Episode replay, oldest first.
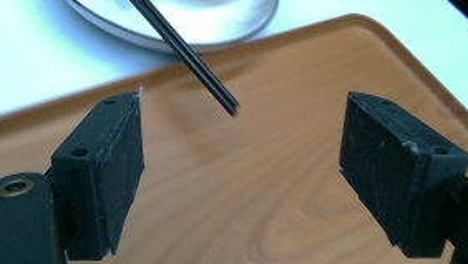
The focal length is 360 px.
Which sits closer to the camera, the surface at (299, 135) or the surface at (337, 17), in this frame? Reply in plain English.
Depth-wise, of the surface at (299, 135) and the surface at (337, 17), the nearer is the surface at (299, 135).

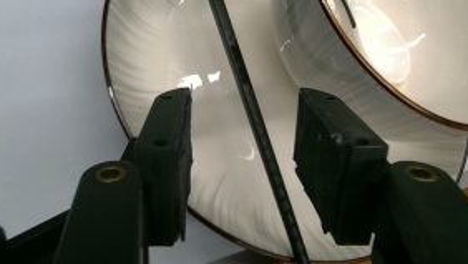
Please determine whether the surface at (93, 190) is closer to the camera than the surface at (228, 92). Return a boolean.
true

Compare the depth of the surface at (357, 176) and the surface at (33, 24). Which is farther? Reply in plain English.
Depth comparison of the surface at (357, 176) and the surface at (33, 24): the farther is the surface at (33, 24).

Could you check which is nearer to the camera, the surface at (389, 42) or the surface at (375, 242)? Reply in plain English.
Looking at the surface at (389, 42) and the surface at (375, 242), the camera sits closer to the surface at (375, 242).

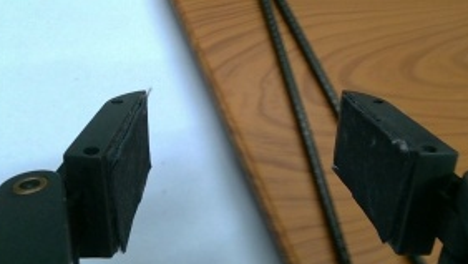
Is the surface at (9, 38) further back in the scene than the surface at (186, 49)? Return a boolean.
false

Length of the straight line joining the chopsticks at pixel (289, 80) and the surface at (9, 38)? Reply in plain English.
Between the chopsticks at pixel (289, 80) and the surface at (9, 38), the distance is 139 mm.

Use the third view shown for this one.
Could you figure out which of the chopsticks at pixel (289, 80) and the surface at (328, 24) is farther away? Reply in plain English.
Of the pair the chopsticks at pixel (289, 80) and the surface at (328, 24), the one farther out is the surface at (328, 24).

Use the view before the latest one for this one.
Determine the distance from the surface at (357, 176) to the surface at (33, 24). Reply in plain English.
The estimated distance from the surface at (33, 24) to the surface at (357, 176) is 153 mm.

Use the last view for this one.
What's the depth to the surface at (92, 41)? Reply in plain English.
The estimated depth of the surface at (92, 41) from the camera is 180 mm.

